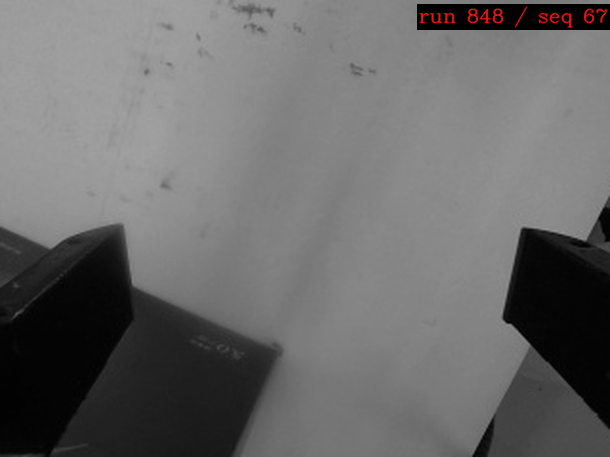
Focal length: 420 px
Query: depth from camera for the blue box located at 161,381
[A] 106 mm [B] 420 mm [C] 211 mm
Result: [C] 211 mm
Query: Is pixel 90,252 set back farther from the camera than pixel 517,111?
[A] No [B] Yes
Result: [A] No
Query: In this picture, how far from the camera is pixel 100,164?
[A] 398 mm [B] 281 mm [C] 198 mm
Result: [B] 281 mm
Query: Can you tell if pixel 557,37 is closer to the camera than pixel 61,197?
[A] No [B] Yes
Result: [B] Yes
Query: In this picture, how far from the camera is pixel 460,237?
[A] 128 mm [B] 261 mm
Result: [B] 261 mm
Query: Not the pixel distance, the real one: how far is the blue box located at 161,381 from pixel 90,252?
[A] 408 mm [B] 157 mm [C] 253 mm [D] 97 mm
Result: [B] 157 mm
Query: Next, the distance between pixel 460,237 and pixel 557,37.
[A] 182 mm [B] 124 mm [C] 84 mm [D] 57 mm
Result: [B] 124 mm
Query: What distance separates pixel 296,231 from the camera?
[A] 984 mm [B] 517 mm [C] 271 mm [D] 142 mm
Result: [C] 271 mm
